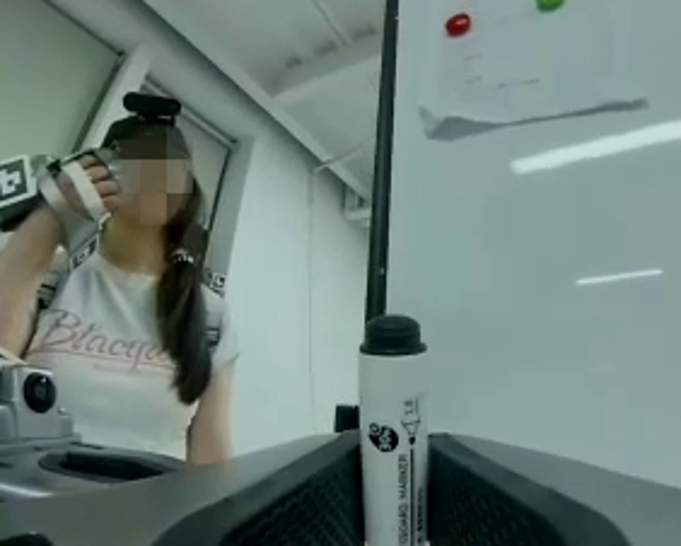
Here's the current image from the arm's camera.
Of the spot at (658,324) and the spot at (568,126), the one sitting further away is the spot at (568,126).
For the marker located at (390,501) versus the spot at (327,192), the deeper object is the spot at (327,192).
As for the spot at (602,324) and the spot at (515,361), the farther away is the spot at (515,361).
